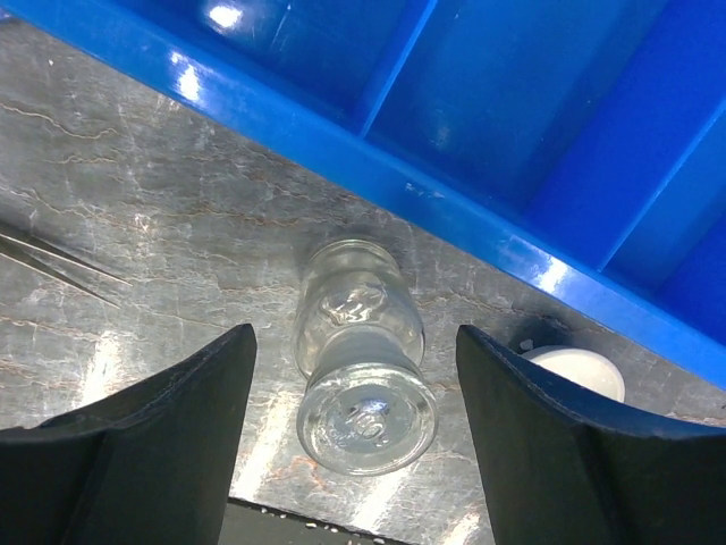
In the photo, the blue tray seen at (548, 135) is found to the right of the gripper.
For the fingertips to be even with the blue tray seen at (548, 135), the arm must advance 7.3 cm.
